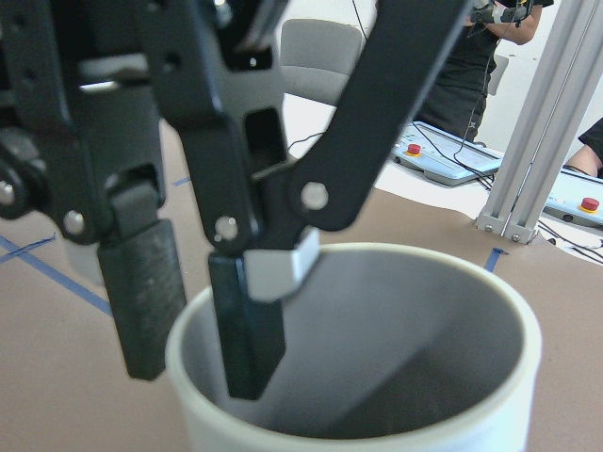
Question: Looking at this photo, what's the depth of the surface at (284, 250)?
Answer: About 0.098 m.

Question: Which one is deeper in the image, the surface at (417, 388) or the surface at (356, 137)?
Answer: The surface at (417, 388) is the farther one.

Question: Can you tell how far the surface at (158, 90) is from the camera?
Answer: It's 0.086 m away.

Question: the surface at (423, 224) vs the surface at (75, 322), which is further away
Answer: The surface at (423, 224).

Question: Estimate the distance from the camera to the surface at (488, 63).
Answer: Its depth is about 1.394 m.

Question: What's the distance between the surface at (158, 90) and the surface at (488, 63)?
Answer: ~1.529 m

